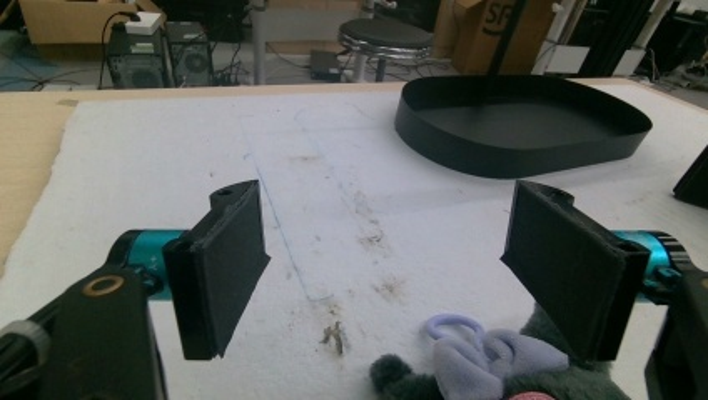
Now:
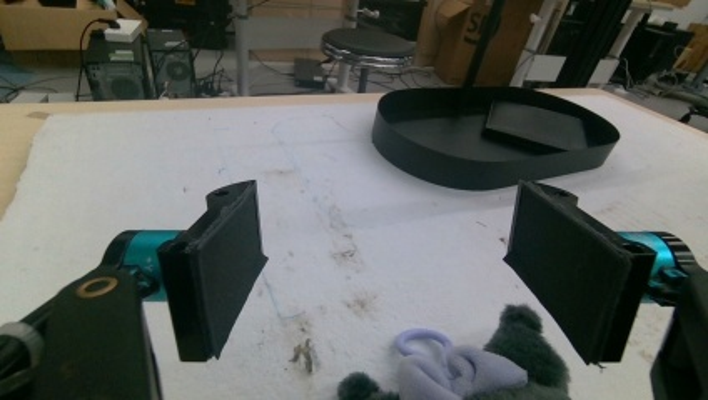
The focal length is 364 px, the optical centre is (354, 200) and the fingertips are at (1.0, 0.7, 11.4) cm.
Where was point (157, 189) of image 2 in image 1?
[185, 173]
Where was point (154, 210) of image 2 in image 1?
[182, 194]
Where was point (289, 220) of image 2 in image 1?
[315, 206]
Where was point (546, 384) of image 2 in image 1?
[588, 368]
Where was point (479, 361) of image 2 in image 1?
[517, 344]
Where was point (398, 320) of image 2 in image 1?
[427, 305]
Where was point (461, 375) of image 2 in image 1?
[500, 357]
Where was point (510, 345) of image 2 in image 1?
[547, 330]
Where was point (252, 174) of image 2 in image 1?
[276, 160]
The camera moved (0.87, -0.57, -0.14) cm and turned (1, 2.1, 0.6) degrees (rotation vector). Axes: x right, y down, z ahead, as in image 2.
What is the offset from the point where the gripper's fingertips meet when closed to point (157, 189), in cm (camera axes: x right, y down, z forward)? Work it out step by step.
Same point in image 1: (185, 173)
Lens distortion: small
Without the rotation = (185, 173) rotated by (-1, -2.1, -0.6) degrees = (168, 181)
Shift in x = 168 − 157 = 11 px
Pixels from centre = 168 − 354 = -186 px
Depth = (focal length × move right − pixels from centre × move ahead) / shift = (364 × 0.87 − (-186) × (-0.14)) / 11 = (316.68 − 26.04) / 11 = 290.64 / 11 = 26.4 cm
Right of the camera = (x − centre x) × depth / focal length = (157 − 354) × 26.4 / 364 = -14.3 cm
Down from the camera = (y − centre y) × depth / focal length = (189 − 200) × 26.4 / 364 = -0.8 cm
From the fingertips = (right, down, depth) − fingertips = (-14.3, -0.8, 26.4) − (1.0, 0.7, 11.4) = (-15.3, -1.5, 15.0) cm
Is that point where the fingertips would close? no
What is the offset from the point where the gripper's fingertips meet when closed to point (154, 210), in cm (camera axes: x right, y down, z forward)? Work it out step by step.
Same point in image 1: (182, 194)
Lens distortion: small, but the point shifts too little to triangulate reliably
Depth ≈ 23.7 cm
Right of the camera = (x − centre x) × depth / focal length = (154 − 354) × 23.7 / 364 = -13.0 cm
Down from the camera = (y − centre y) × depth / focal length = (210 − 200) × 23.7 / 364 = 0.7 cm
From the fingertips = (right, down, depth) − fingertips = (-13.0, 0.7, 23.7) − (1.0, 0.7, 11.4) = (-14.0, 0.0, 12.3) cm
Is that point where the fingertips would close? no
